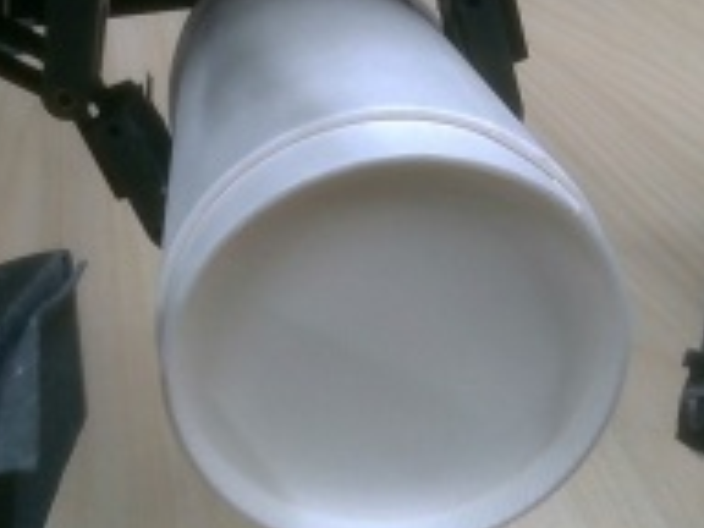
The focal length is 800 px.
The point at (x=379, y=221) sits 0.076 meters from the camera.
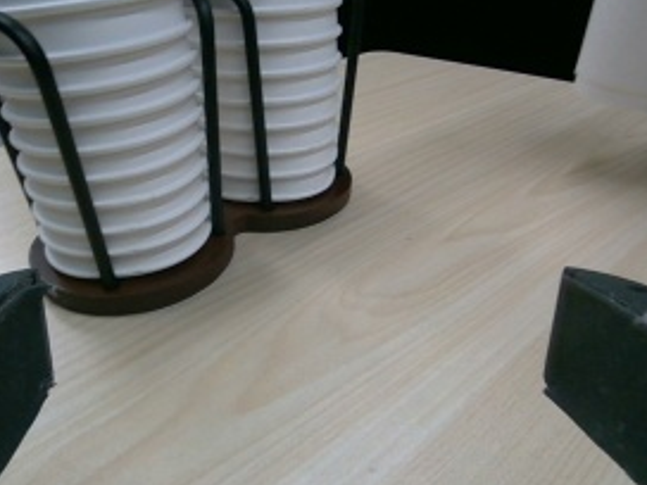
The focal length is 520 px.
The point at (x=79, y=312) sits 0.225 meters from the camera.
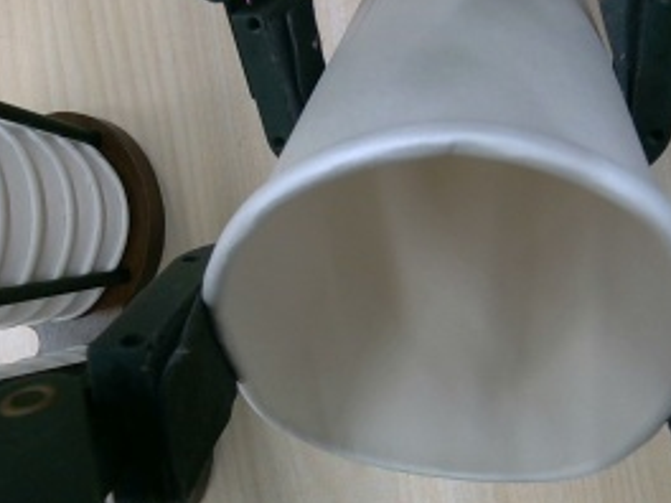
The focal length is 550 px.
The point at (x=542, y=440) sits 0.086 meters from the camera.
